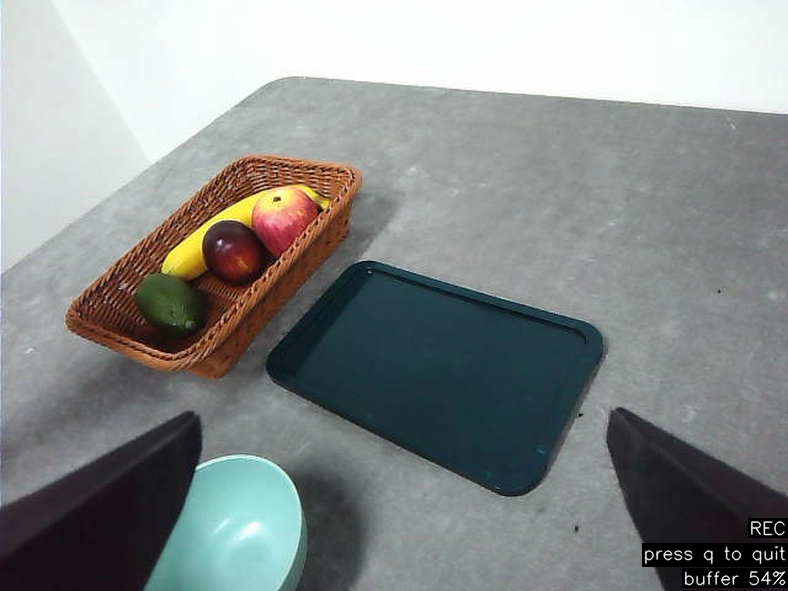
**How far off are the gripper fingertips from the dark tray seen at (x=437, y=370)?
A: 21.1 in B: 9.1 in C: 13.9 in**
C: 13.9 in

